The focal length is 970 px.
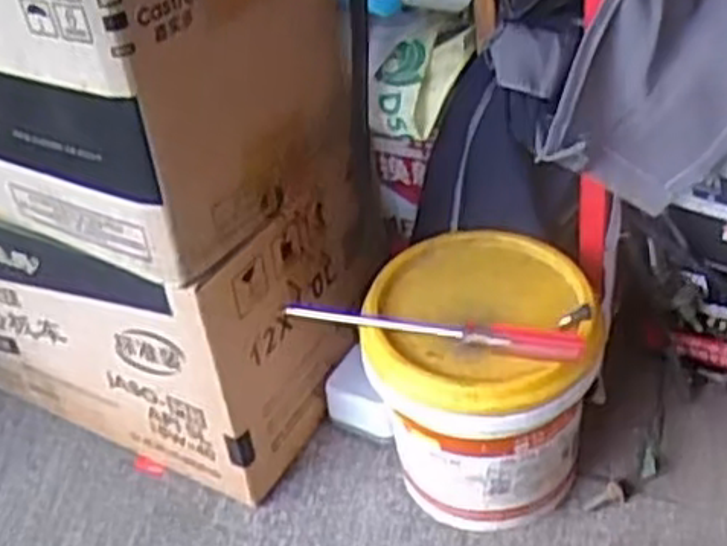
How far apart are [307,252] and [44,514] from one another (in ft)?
1.064

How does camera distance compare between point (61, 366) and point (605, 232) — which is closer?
point (605, 232)

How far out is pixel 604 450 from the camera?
32.97 inches

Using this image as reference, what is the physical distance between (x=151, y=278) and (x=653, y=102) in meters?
0.372

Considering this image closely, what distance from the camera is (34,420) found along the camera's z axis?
950mm

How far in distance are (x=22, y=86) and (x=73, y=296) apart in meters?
0.207

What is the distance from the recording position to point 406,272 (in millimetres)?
772

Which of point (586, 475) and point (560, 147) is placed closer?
point (560, 147)

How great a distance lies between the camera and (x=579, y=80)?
648 mm

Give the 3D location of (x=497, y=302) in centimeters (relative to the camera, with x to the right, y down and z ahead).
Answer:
(10.5, 2.2, 75.9)

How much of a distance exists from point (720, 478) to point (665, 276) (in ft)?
0.554

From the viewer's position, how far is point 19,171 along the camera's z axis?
2.329ft

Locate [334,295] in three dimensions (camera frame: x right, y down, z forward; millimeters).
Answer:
(-25, 18, 849)

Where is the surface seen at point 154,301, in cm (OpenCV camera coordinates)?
(-15.1, 1.9, 71.5)

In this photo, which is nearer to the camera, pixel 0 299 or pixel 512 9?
pixel 512 9

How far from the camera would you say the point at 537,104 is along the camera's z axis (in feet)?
2.370

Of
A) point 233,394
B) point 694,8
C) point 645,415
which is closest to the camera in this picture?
point 694,8

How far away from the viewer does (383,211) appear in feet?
3.079

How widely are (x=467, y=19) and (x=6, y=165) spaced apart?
0.380m

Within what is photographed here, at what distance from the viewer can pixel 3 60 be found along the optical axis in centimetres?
63.2

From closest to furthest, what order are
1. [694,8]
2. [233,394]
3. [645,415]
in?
[694,8] → [233,394] → [645,415]

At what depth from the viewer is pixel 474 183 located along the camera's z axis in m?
0.805

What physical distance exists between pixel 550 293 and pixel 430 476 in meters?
0.168
